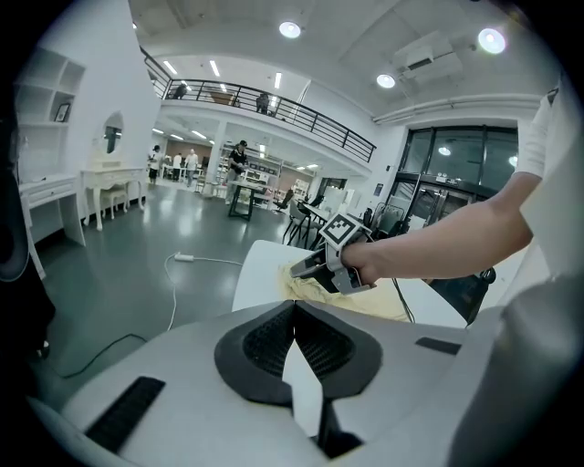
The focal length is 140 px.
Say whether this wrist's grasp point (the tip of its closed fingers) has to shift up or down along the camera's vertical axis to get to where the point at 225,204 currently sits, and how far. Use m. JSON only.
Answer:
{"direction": "up", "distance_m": 0.861}

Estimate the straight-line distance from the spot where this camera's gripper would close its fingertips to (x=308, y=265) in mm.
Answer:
197

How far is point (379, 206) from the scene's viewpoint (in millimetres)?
4208

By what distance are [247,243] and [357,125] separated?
18.804ft

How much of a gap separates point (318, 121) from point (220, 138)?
325.9 centimetres

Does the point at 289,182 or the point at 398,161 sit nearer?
the point at 398,161

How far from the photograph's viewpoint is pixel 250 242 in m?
2.152

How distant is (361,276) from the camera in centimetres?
23.7

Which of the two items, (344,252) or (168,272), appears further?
(168,272)

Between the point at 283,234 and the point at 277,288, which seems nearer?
the point at 277,288

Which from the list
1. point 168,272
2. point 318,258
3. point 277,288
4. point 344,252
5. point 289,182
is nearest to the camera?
point 344,252

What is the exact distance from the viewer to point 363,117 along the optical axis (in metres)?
4.111

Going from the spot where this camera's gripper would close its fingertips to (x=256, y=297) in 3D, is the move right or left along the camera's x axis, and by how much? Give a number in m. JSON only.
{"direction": "left", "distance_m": 0.096}

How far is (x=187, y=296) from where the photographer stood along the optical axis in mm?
918

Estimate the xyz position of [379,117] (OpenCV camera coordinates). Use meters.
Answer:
(3.305, -4.465, 3.850)

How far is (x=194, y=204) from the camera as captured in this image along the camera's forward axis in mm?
2899

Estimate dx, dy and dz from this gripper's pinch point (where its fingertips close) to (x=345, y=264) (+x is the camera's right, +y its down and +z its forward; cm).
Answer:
(9.1, 0.6, 13.8)

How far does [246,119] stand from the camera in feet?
11.078

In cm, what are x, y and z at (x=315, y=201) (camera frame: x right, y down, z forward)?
(64.8, -93.6, 395.7)

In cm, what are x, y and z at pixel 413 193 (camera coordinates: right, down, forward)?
(354.4, -115.3, 321.3)

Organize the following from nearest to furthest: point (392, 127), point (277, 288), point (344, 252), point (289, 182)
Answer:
point (344, 252), point (277, 288), point (392, 127), point (289, 182)

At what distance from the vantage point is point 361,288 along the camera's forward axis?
226mm

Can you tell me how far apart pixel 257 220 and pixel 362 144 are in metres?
4.771

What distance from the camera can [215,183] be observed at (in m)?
3.769

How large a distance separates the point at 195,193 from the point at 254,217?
2.366m

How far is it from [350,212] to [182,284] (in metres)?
5.658

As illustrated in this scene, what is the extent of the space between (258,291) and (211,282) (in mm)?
1136
